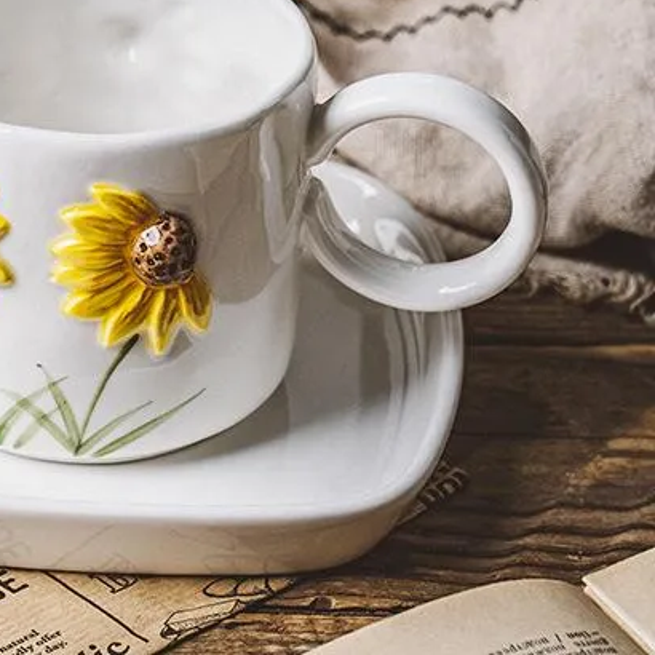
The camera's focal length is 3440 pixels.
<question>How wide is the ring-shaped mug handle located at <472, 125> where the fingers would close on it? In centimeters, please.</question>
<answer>4.5 centimeters</answer>
